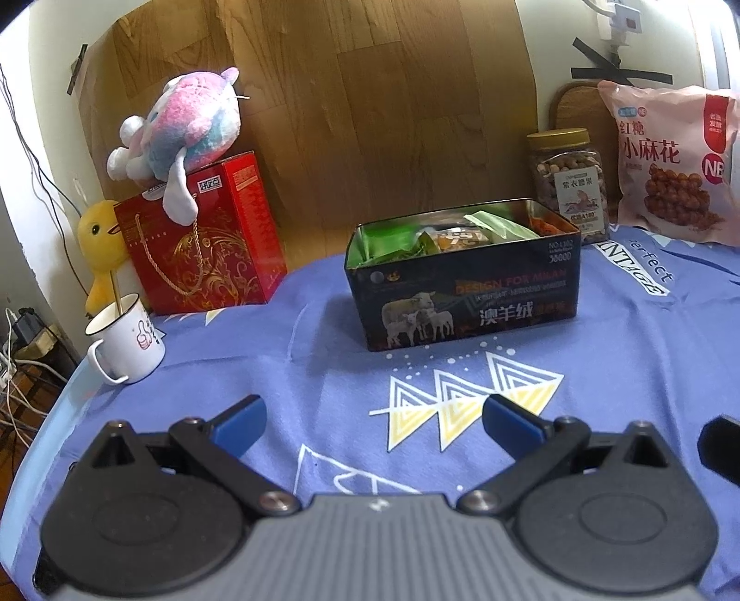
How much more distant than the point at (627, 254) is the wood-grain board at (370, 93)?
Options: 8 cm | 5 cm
5 cm
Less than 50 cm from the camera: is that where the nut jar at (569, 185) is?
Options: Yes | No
Yes
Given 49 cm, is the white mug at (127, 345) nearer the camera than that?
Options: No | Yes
Yes
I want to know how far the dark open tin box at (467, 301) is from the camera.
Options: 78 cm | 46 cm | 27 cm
27 cm
